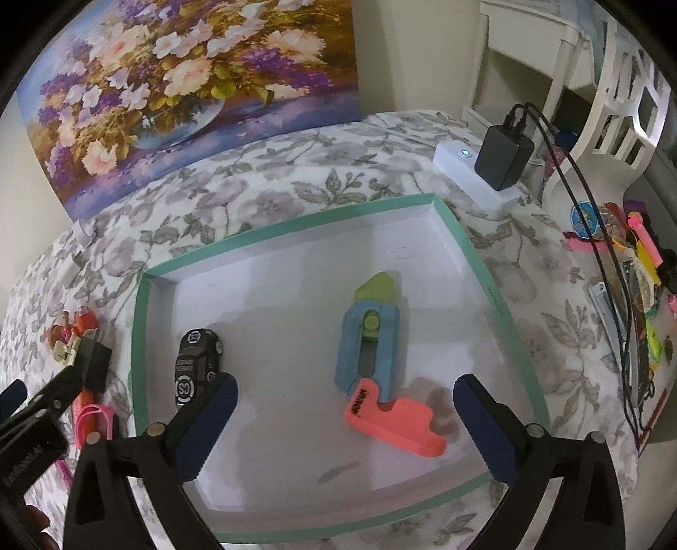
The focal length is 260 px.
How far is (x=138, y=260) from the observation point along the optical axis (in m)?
0.238

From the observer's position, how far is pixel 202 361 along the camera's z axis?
161mm

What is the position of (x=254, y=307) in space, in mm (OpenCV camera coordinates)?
(-72, 8, 204)

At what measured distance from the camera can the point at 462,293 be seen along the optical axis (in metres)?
0.202

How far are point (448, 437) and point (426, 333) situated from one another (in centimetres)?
8.1

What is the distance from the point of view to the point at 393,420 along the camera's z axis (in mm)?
144

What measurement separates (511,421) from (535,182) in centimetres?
46.1

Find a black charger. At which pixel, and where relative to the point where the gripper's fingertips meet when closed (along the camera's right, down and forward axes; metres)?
[502, 159], offset (0.156, -0.174, 0.066)

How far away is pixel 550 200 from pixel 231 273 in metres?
0.401

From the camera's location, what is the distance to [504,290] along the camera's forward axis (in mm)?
206

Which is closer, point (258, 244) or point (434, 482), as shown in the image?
point (434, 482)

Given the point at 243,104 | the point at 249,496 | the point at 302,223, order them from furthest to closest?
the point at 243,104 > the point at 302,223 > the point at 249,496

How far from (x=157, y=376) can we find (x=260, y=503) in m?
0.135

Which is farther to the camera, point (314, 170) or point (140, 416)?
point (314, 170)

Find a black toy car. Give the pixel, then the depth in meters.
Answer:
[197,364], 0.158 meters

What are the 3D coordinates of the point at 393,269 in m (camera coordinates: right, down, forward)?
(0.042, -0.024, 0.214)

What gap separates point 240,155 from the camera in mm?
316

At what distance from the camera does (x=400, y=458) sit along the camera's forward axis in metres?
0.150

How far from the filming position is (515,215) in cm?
25.0
